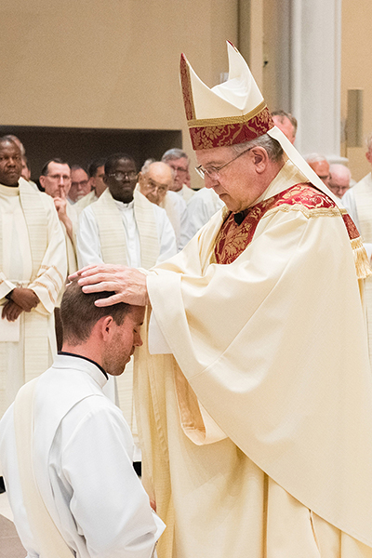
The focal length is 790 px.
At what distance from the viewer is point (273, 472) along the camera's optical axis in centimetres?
267

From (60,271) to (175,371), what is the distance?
3.34 metres

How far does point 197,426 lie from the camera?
9.18ft

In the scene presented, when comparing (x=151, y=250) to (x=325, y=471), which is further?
(x=151, y=250)

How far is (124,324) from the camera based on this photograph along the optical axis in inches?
98.1

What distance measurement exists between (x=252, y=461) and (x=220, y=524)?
24 centimetres

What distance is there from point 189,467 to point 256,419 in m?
0.30

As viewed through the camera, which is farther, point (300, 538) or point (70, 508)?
point (300, 538)

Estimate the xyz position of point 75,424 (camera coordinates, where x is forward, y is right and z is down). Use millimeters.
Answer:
(2123, -295, 389)

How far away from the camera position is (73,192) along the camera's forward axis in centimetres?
971

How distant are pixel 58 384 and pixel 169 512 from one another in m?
0.92

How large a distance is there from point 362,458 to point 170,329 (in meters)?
0.80

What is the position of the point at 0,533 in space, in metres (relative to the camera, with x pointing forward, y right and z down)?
(4.51, -1.05, 1.45)

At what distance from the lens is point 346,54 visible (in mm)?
13891

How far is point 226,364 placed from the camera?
2.65 metres

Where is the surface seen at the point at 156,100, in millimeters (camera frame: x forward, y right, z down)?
(12977, -479, -2912)

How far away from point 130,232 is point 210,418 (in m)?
4.05

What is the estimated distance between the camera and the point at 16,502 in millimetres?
2301

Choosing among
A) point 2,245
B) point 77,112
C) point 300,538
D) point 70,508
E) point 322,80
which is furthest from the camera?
point 77,112

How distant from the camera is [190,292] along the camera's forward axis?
2674mm

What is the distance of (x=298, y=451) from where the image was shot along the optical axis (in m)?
2.65

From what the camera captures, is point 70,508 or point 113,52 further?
point 113,52

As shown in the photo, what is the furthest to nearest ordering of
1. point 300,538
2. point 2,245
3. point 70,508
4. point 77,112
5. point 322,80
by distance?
point 77,112 > point 322,80 > point 2,245 > point 300,538 > point 70,508
